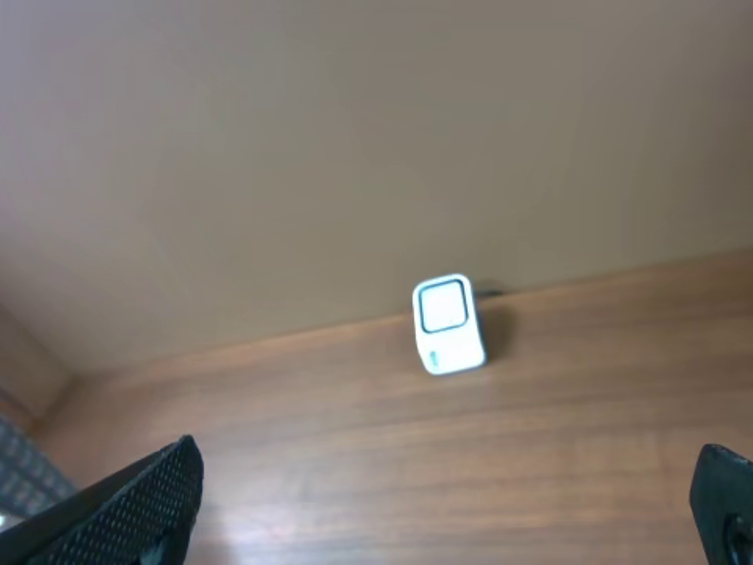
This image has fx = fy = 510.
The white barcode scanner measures 8.8 cm across.
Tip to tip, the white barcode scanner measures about 13.9 cm.
